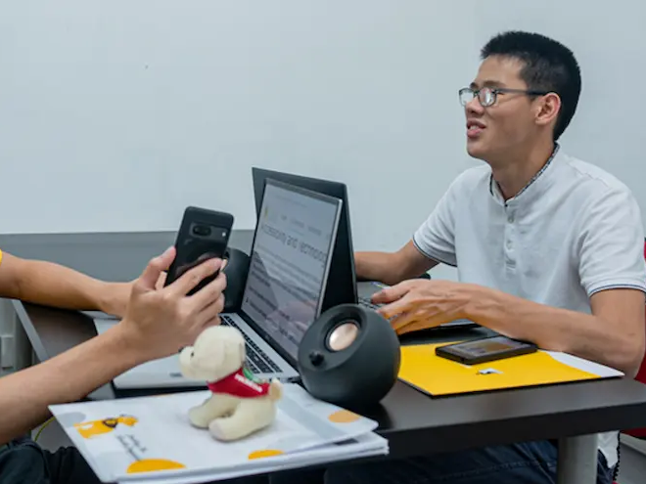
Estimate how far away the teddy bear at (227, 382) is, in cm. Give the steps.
Opposite edges: (228, 326), (228, 441)
Real size across the view ≈ 12.4 cm
Apparent size = 441 − 326 = 115 px
Focal length ≈ 770 px
Depth = focal length × real size ÷ apparent size = 770 × 12.4 ÷ 115 = 83.0 cm
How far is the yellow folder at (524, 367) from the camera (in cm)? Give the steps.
Opposite edges: (402, 381), (605, 366)
Real size across the view ≈ 28.1 cm
Apparent size = √((605 − 402)² + (381 − 366)²) = 204 px
Depth = focal length × real size ÷ apparent size = 770 × 28.1 ÷ 204 = 106.1 cm
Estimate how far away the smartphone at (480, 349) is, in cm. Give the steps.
Opposite edges: (441, 357), (531, 343)
Real size across the view ≈ 13.5 cm
Apparent size = √((531 − 441)² + (357 − 343)²) = 91 px
Depth = focal length × real size ÷ apparent size = 770 × 13.5 ÷ 91 = 114.2 cm
